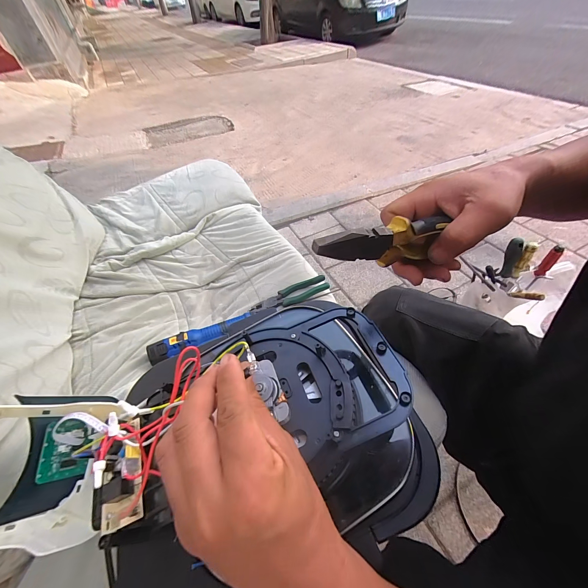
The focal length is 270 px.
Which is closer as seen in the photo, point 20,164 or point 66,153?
point 20,164

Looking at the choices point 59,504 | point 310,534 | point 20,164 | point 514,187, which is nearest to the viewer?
point 310,534

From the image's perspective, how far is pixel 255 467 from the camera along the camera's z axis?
153mm

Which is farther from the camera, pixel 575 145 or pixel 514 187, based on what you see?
pixel 575 145

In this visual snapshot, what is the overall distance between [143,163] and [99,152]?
0.402 m

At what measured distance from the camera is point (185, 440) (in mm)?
164

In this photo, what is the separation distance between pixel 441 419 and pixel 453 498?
45.3 centimetres

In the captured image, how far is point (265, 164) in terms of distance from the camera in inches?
75.34

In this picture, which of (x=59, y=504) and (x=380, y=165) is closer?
(x=59, y=504)

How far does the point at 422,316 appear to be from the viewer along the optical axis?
46.3 centimetres

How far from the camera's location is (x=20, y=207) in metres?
0.636

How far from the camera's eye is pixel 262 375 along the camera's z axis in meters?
0.250

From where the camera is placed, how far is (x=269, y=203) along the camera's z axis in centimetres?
156.5

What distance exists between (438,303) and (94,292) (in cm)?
80.9

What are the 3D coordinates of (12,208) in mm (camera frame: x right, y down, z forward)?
(-639, -194, 616)

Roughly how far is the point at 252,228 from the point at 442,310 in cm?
58.5

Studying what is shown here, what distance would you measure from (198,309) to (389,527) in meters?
0.598

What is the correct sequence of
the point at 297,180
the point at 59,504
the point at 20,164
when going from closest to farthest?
the point at 59,504 < the point at 20,164 < the point at 297,180

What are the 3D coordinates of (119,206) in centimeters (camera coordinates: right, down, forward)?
(-57.9, -29.0, 89.9)

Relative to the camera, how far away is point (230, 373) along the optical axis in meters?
0.195

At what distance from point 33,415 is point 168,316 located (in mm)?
381

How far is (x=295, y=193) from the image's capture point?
1.630 meters

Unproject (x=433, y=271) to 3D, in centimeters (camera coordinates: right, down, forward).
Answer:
(14.9, -2.4, 29.0)
